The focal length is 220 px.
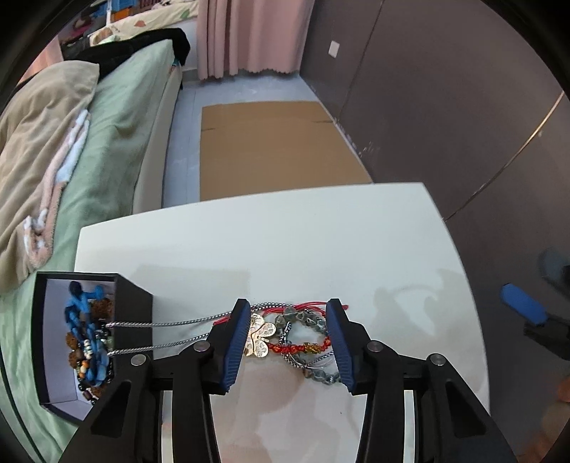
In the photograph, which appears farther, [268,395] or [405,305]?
[405,305]

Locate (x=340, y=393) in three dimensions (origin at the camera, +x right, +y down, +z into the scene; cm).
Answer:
(4.4, 11.9, 14.7)

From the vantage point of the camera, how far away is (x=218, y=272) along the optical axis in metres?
0.176

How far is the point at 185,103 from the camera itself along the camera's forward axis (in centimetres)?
96.5

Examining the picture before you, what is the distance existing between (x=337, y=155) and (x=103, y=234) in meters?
0.924

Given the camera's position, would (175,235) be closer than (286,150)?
Yes

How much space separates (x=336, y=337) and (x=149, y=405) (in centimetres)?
7.8

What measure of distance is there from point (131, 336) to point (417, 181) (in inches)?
31.27

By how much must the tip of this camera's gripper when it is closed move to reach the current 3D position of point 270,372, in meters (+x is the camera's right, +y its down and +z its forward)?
(-0.012, 0.062, 0.019)

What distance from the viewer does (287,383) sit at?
147 millimetres

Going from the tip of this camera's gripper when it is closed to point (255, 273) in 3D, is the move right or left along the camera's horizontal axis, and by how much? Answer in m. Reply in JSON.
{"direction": "left", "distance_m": 0.026}

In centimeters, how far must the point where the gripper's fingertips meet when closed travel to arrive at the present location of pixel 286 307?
4.0

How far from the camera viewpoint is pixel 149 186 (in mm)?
464

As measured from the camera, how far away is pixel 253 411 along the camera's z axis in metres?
0.134

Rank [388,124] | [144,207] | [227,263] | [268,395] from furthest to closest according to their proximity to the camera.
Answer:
[388,124] → [144,207] → [227,263] → [268,395]

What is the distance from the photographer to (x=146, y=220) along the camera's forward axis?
184 millimetres

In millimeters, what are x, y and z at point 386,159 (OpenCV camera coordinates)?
(387, -344, 741)

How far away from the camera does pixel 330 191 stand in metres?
0.226

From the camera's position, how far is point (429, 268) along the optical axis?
8.05 inches

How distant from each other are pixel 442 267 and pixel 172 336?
0.922 ft

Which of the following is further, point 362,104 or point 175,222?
point 362,104

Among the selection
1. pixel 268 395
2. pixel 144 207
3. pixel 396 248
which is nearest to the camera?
pixel 268 395

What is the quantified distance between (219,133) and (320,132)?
0.477 meters

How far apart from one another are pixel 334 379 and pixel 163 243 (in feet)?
0.618

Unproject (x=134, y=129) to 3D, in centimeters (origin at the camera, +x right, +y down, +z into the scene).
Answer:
(-35.5, -27.5, 36.2)

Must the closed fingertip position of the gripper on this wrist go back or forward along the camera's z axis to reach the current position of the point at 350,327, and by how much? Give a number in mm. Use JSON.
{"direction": "back", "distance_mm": 44}

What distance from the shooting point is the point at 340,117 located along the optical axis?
0.963 metres
